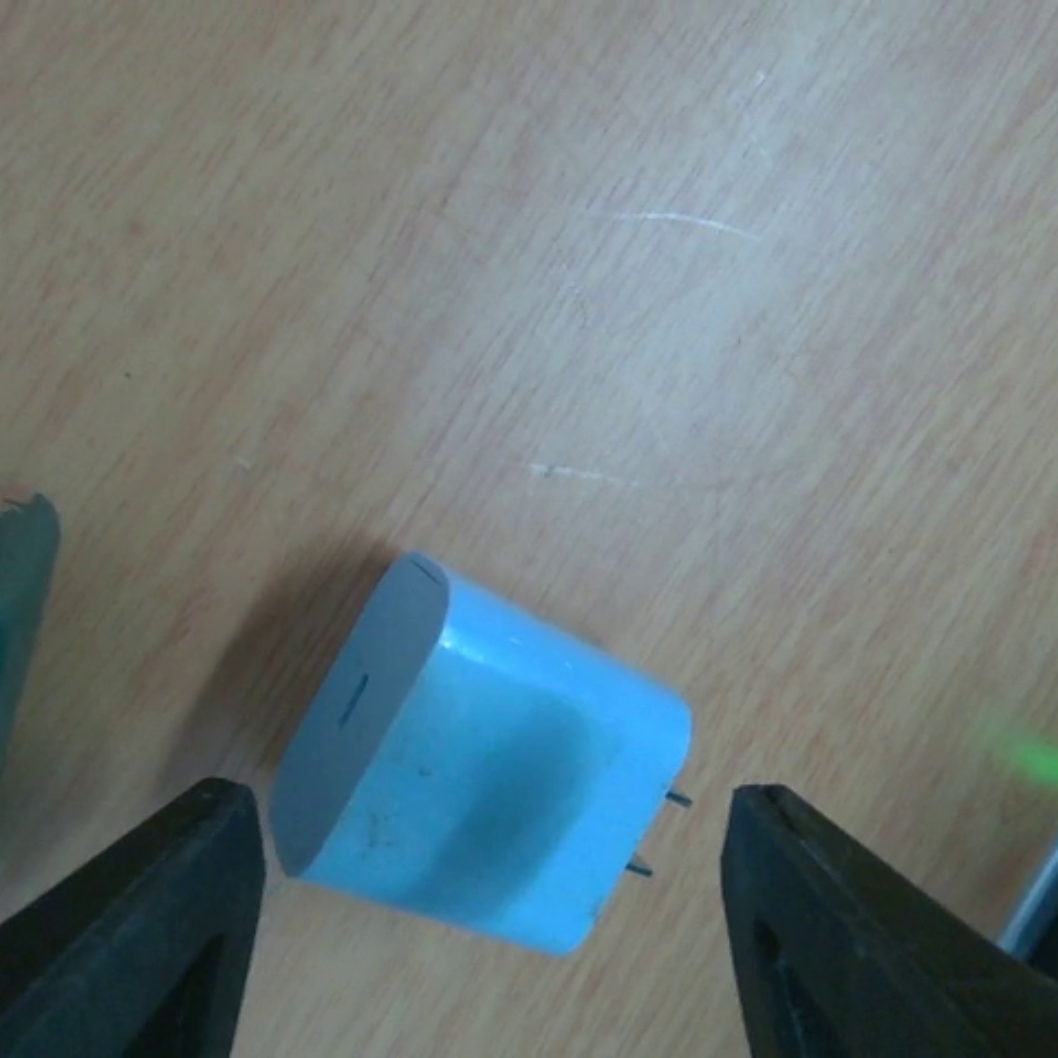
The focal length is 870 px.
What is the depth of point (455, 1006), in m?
0.15
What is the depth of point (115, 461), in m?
0.11
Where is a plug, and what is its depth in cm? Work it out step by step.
Pixel: (497, 926)
Edges: (318, 694), (628, 862)
Apparent size = sqrt((628 - 318)^2 + (862 - 694)^2) = 353 px
Physical size ≈ 4.8 cm
Distance = focal length * physical size / apparent size = 870 * 4.8 / 353 = 11.8 cm
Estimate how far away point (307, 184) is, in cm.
11.2
